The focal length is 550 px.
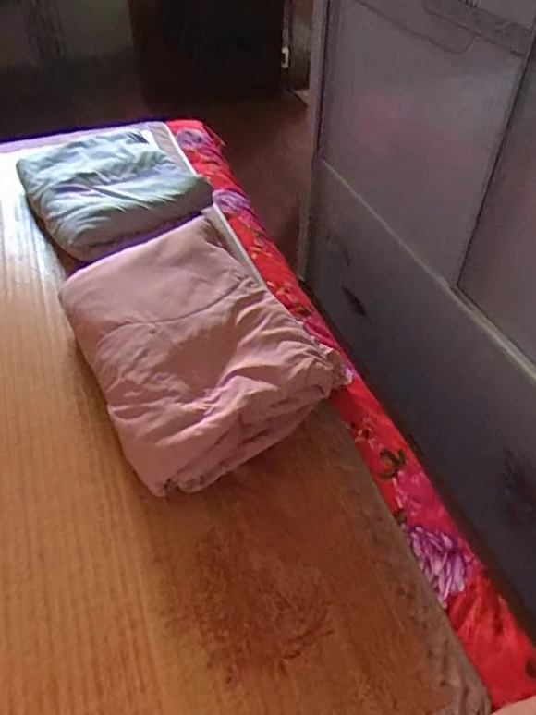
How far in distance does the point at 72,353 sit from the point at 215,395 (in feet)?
1.055

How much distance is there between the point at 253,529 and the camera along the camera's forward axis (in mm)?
793

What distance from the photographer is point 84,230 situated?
114.2 cm

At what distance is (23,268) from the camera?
1.194 m

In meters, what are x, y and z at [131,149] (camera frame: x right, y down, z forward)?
(-0.353, -0.539, 1.417)

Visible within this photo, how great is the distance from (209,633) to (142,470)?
23.9 centimetres

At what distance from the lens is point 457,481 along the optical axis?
1.405m

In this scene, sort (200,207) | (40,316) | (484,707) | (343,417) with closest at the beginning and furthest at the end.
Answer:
(484,707) < (343,417) < (40,316) < (200,207)

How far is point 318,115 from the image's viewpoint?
5.608 ft

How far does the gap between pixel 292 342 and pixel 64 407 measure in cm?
40.2

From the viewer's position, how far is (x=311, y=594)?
29.16 inches

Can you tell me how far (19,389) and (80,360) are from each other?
4.49 inches

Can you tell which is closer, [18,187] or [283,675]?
[283,675]

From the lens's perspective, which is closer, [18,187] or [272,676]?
[272,676]

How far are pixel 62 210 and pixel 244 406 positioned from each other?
72.0 centimetres

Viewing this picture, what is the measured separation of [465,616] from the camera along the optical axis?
712mm

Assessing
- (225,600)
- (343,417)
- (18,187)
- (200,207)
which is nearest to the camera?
(225,600)

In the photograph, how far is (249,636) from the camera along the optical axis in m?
0.709

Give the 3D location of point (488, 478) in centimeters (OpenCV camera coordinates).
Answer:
(54.6, 30.1, 135.8)

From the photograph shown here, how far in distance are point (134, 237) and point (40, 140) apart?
633 millimetres

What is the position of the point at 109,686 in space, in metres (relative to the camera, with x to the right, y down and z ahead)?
(-0.195, 0.406, 0.674)

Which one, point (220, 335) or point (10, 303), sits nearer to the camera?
point (220, 335)

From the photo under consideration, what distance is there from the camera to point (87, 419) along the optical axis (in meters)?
0.907
